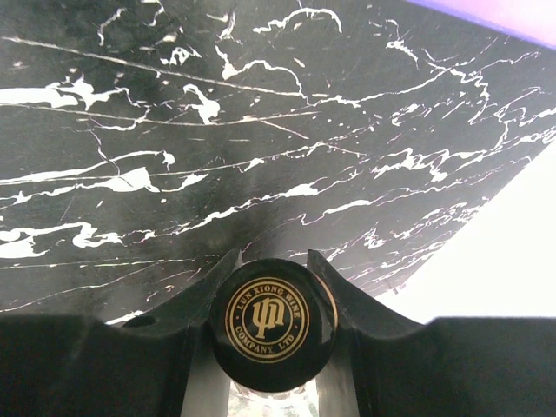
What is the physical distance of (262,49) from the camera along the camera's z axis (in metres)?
0.132

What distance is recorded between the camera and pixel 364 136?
8.25 inches

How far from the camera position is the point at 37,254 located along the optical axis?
163 millimetres

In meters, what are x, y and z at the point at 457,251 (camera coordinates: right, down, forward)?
(0.291, 0.064, 0.550)

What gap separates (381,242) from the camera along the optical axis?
392 millimetres

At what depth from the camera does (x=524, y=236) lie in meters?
0.452

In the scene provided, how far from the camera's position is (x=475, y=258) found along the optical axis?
1.722ft

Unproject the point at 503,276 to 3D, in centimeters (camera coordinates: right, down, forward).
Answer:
(32.7, 9.4, 49.0)

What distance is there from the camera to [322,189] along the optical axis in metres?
0.237

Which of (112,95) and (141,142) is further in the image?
(141,142)

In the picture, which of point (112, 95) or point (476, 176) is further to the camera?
point (476, 176)

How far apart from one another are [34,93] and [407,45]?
0.517 feet

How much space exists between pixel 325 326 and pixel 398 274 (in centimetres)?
52.6

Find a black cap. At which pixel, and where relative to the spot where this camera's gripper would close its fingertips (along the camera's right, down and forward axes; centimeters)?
(274, 323), offset (0.0, 0.8, -6.6)

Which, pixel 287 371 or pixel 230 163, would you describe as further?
pixel 230 163

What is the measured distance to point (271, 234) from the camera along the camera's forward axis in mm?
255

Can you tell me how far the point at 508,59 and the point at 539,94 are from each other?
9.0 centimetres

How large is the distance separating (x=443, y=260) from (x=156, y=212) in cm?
53.6
